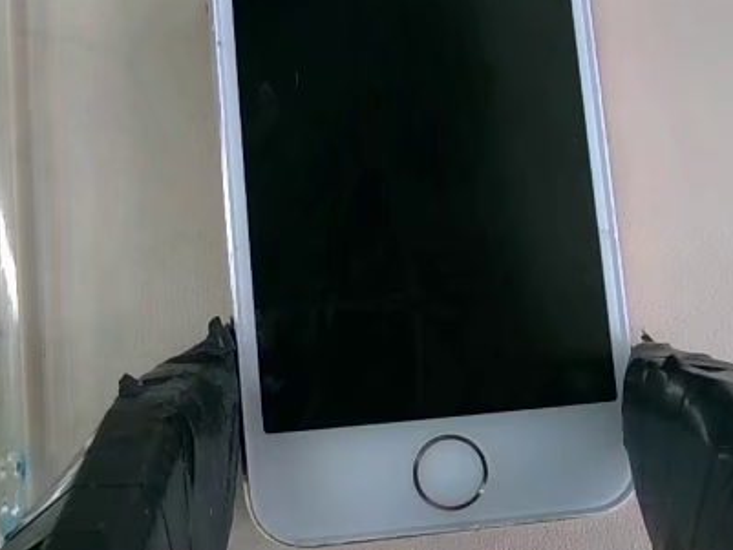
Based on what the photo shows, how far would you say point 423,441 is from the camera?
9.6cm

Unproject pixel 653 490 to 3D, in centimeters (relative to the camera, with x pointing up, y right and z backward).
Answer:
(-2.7, 3.6, -8.9)

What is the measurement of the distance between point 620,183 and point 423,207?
0.099 ft

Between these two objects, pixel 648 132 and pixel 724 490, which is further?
pixel 648 132

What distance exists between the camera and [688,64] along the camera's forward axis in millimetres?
107

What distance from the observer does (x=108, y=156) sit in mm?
106

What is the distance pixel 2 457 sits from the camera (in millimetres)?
98

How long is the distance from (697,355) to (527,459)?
26 millimetres

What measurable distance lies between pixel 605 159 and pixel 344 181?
36 millimetres

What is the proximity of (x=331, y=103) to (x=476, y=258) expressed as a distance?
2.9 cm

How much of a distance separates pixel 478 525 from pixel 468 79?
61 millimetres

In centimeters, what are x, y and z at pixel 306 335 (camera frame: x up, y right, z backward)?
(-0.8, -0.8, -9.7)

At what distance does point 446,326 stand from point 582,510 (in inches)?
1.19

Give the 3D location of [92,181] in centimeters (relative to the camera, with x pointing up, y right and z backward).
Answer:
(1.3, -4.0, -10.5)

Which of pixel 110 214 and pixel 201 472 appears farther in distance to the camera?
pixel 110 214

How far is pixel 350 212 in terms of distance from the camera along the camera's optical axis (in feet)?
0.325

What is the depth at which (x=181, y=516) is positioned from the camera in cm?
6.9

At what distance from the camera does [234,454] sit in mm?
96

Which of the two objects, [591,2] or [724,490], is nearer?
[724,490]

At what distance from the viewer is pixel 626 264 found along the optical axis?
0.104 m

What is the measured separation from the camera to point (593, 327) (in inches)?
3.84
